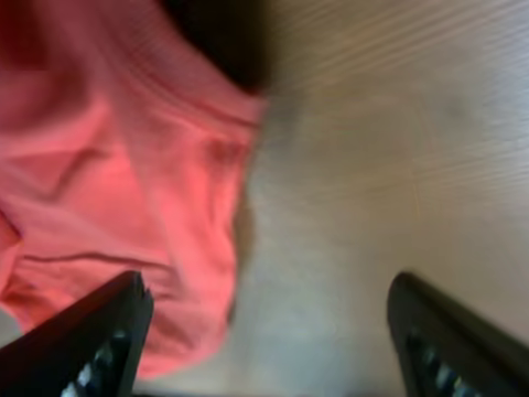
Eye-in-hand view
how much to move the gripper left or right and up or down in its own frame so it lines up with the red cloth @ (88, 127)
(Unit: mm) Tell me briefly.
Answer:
It's 69 millimetres left and 39 millimetres up.
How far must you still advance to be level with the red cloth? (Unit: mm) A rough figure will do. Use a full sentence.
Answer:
The red cloth lies ahead of the gripper tips, along the gripper axis, by 63 millimetres.
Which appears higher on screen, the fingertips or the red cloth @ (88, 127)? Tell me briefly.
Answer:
The red cloth @ (88, 127) is higher in the picture.
